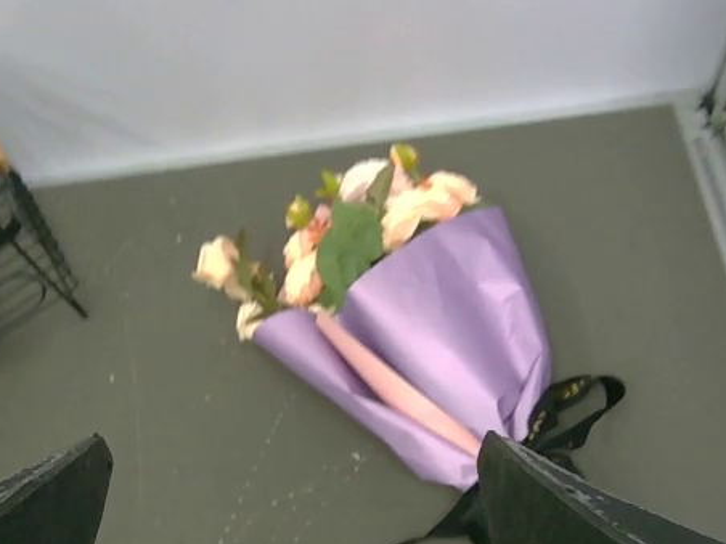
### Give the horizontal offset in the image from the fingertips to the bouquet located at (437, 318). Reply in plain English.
About 10.4 cm to the right.

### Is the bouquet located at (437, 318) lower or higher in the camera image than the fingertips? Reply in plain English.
The bouquet located at (437, 318) is higher in the camera image.

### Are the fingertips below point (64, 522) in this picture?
No.

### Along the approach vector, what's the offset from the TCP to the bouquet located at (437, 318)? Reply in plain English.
About 25.6 cm, forward only.

